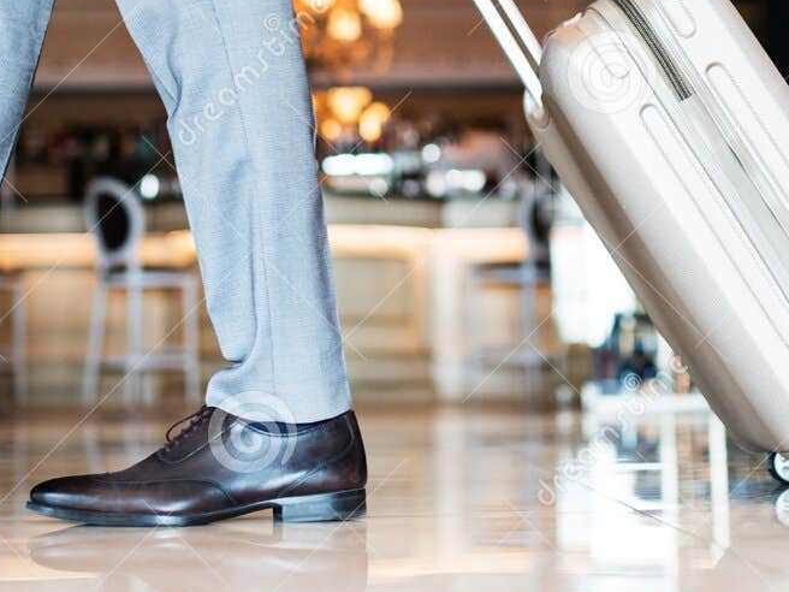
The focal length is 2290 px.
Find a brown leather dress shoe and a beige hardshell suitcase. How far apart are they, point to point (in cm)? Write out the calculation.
Brown leather dress shoe: pixel (224, 477), depth ~ 200.3 cm
Beige hardshell suitcase: pixel (712, 200), depth ~ 212.2 cm
Gap in the image plane ~ 50.6 cm
Depth gap = 212.2 - 200.3 = 11.9 cm
Distance = sqrt(gap in the image plane**2 + depth gap**2) = sqrt(50.6**2 + 11.9**2) = 52.0 cm
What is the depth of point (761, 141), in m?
2.144
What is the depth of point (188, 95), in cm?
199.3
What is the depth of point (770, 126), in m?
2.146
